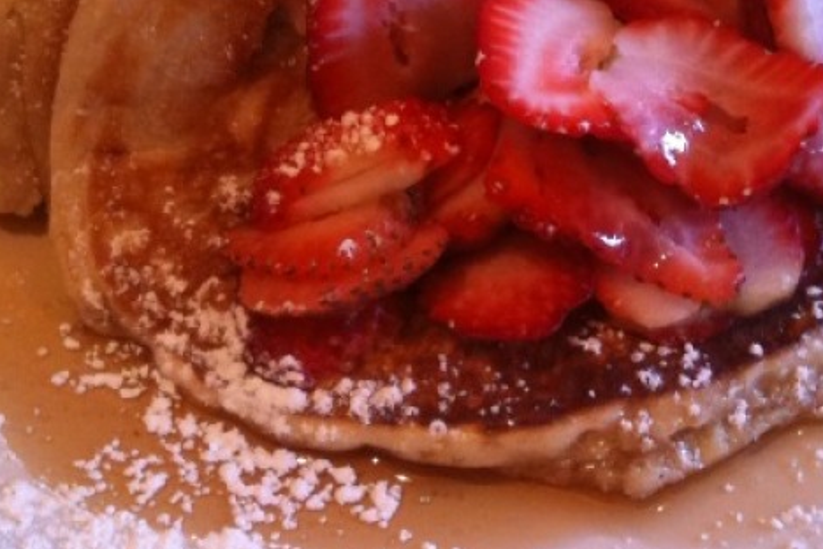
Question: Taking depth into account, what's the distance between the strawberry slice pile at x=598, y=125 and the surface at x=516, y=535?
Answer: 6.8 centimetres

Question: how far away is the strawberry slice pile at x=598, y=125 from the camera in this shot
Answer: 36.5 centimetres

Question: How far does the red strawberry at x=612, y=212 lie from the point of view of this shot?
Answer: 36.4 centimetres

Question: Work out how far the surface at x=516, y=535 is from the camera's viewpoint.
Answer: 35.2 centimetres

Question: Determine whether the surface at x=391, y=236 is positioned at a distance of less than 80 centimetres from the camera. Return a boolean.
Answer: true

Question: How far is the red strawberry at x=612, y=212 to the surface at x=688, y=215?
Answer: 1.3 centimetres

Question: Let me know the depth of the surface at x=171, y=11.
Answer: 37.6 centimetres

